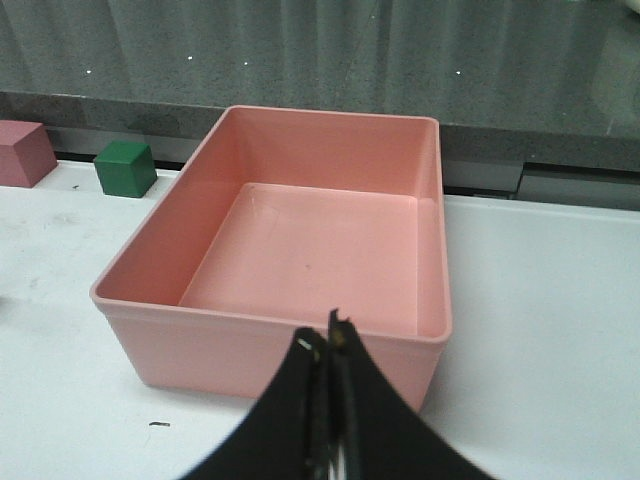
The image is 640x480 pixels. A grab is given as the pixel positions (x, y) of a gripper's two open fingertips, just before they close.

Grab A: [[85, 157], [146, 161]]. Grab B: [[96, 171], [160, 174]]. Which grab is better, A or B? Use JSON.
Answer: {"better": "B", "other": "finger_hits_object"}

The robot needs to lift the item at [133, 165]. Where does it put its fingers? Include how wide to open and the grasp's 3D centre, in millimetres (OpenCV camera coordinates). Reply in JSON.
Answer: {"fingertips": [[86, 178], [151, 187]], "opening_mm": 86, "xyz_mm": [-237, -55, 593]}

